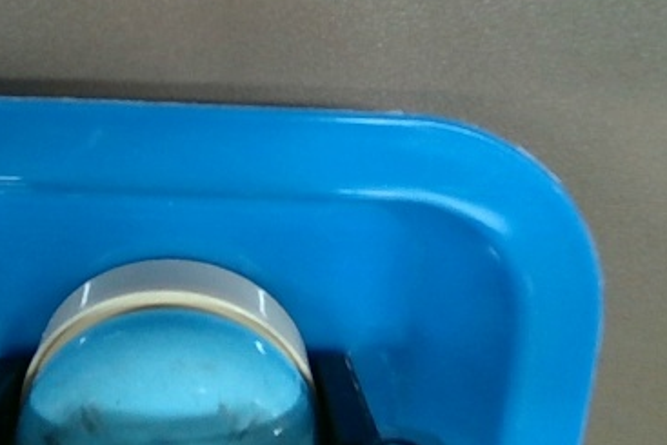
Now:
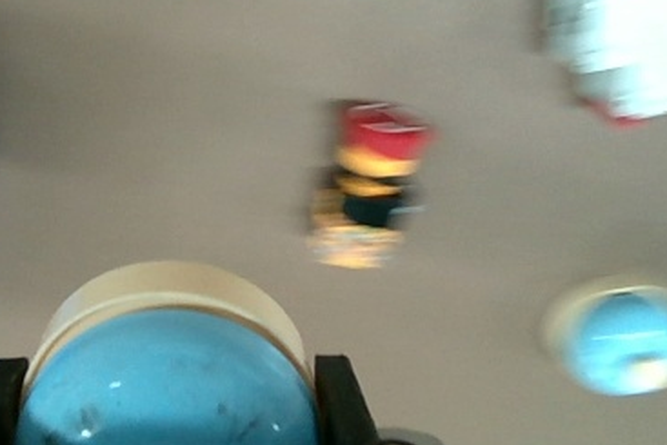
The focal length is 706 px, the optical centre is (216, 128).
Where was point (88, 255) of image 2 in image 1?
out of view
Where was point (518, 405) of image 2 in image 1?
out of view
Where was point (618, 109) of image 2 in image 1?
out of view
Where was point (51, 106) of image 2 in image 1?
out of view
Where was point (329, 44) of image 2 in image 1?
out of view
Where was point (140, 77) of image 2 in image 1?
out of view
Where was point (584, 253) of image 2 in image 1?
out of view
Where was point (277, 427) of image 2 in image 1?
moved
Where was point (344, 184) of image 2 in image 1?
out of view
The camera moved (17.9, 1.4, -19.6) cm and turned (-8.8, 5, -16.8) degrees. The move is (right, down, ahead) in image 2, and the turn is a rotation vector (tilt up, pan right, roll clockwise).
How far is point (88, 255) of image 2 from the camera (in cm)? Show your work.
Match in image 1: out of view, so can't triangulate
Depth ≈ 37.7 cm
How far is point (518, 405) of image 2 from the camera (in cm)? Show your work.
Match in image 1: out of view, so can't triangulate
Depth ≈ 41.4 cm
